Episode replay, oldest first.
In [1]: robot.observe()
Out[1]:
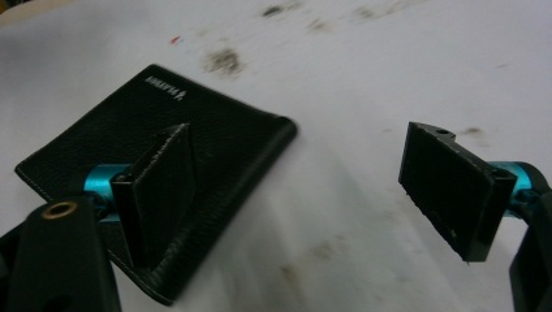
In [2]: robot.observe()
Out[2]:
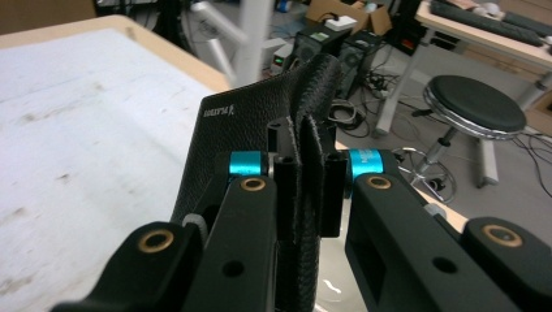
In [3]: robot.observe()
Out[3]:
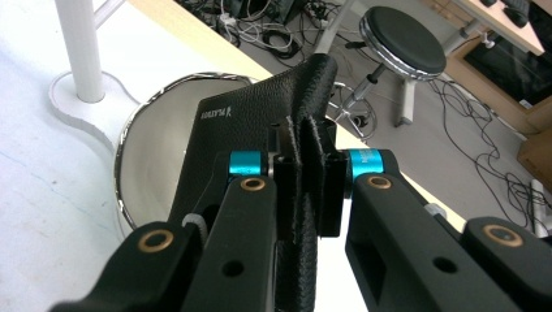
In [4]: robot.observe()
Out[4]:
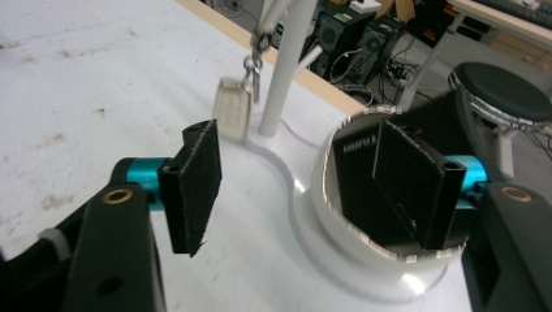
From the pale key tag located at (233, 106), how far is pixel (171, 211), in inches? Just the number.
8.4
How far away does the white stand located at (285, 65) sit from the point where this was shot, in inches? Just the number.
10.2
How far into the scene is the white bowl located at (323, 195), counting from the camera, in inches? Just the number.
8.4
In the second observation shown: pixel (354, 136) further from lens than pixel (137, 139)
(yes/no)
yes
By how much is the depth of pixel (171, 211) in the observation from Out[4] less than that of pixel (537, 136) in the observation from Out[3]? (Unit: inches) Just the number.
72.0
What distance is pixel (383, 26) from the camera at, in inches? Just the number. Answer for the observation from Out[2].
94.8
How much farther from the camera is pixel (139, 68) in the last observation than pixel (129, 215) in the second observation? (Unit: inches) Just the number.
3.1
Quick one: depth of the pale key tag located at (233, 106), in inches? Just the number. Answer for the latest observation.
11.1
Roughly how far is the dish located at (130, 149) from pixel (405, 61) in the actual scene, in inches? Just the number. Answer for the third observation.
34.4
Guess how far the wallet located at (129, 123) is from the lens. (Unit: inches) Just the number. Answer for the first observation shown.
6.2
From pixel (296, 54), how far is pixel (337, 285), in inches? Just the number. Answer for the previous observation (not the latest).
56.9
